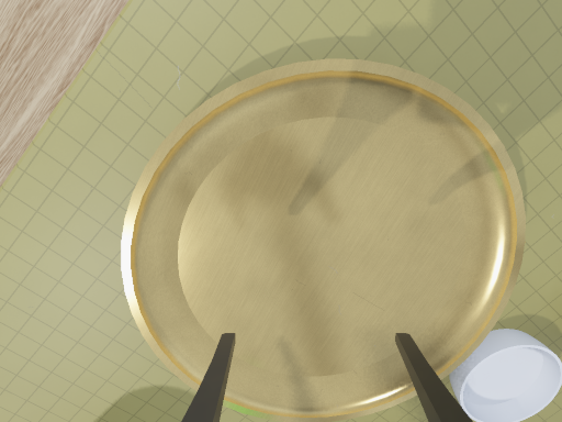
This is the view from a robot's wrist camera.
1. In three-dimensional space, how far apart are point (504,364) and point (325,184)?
174 mm
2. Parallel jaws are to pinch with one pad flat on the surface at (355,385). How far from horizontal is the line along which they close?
68 deg
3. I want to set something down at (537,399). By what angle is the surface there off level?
86 deg
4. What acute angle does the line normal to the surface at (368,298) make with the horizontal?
90 deg
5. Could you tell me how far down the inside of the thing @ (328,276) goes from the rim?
12 mm
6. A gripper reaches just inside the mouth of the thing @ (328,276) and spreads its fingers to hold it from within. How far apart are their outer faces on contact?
199 mm
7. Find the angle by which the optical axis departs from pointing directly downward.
21 deg
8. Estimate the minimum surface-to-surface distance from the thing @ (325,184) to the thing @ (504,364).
8 mm
